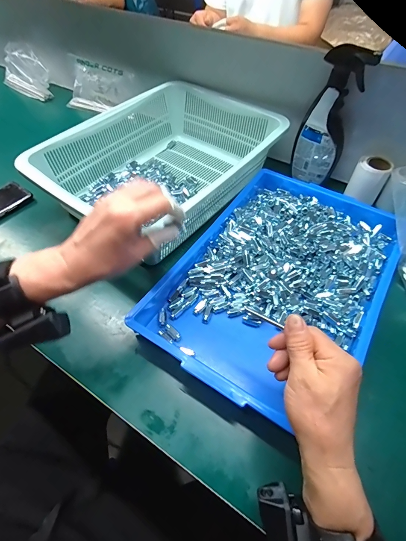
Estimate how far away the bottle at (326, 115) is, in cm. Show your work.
Edges: (357, 46), (302, 181)
True size ≈ 27.0 cm
Apparent size = √((357 − 302)² + (181 − 46)²) = 146 px
Focal length ≈ 300 px
Distance = focal length × true size / apparent size = 300 × 27.0 / 146 = 55.5 cm
